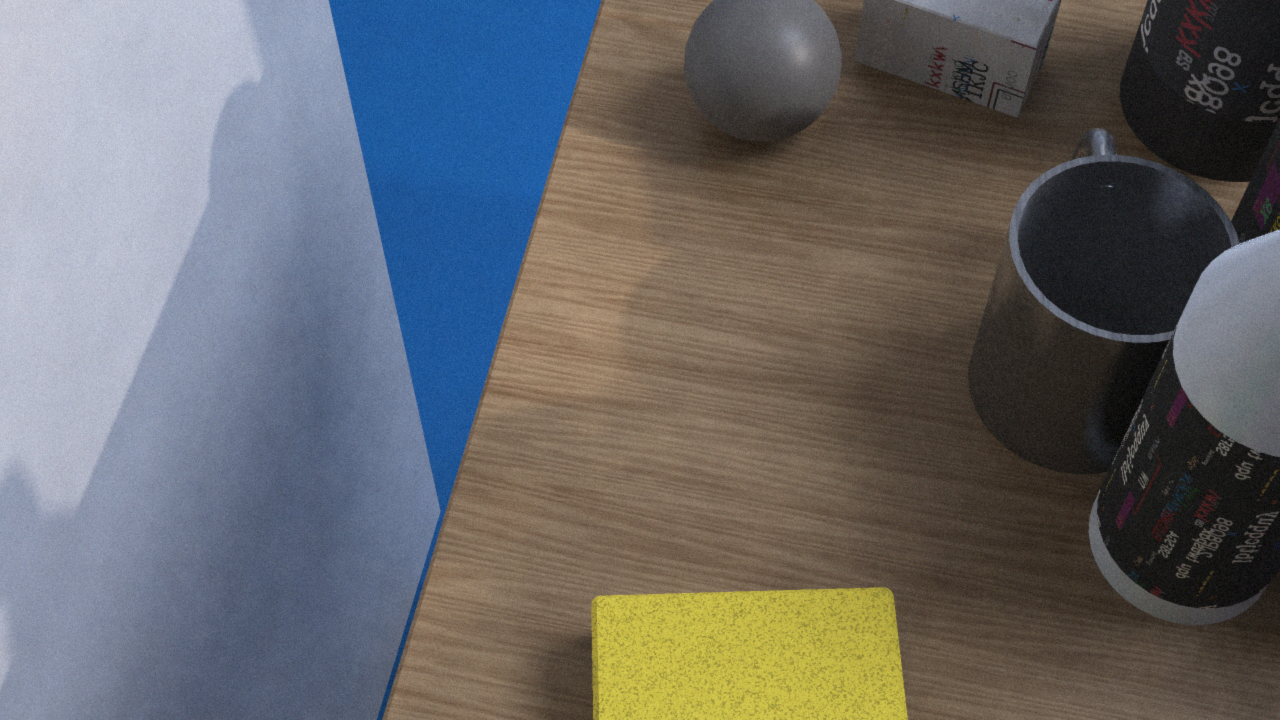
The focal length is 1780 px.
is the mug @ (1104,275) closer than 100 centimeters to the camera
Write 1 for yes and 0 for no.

1

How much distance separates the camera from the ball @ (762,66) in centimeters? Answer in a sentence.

I'd say 72.0 centimeters.

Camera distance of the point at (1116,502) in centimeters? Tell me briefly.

Somewhere near 63.4 centimeters.

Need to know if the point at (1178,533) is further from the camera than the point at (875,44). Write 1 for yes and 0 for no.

0

